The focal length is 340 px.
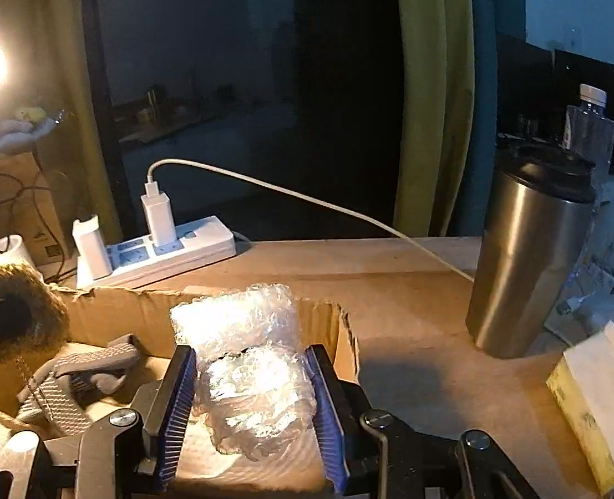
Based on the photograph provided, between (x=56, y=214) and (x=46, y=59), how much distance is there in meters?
0.243

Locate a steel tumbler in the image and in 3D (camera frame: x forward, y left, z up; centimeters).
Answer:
(526, 256), at (20.8, -15.8, -0.3)

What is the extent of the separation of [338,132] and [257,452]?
2.535ft

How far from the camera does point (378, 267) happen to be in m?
0.381

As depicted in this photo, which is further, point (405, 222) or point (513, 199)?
point (405, 222)

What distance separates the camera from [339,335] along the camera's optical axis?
0.712 ft

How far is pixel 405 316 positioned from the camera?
0.310 metres

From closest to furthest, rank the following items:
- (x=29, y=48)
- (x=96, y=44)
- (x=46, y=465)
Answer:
(x=46, y=465), (x=29, y=48), (x=96, y=44)

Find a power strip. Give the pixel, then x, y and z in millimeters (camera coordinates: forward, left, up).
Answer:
(165,250), at (364, 159, 0)

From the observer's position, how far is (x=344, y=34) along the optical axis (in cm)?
66.8

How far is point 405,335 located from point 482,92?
0.755 meters

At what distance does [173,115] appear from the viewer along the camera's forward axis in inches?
24.86

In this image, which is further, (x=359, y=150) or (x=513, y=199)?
(x=359, y=150)

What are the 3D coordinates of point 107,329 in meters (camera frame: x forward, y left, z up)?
(0.246, 0.166, -0.068)

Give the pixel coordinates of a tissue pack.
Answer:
(609,400)

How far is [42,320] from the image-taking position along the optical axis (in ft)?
0.384

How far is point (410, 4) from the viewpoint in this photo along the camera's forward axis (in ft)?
1.948

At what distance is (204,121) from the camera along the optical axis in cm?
66.4

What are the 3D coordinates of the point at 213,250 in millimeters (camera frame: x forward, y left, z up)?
(382, 106, -1)

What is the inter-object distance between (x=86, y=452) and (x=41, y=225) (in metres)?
0.428

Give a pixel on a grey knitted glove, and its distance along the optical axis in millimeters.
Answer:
(76,377), 201 millimeters
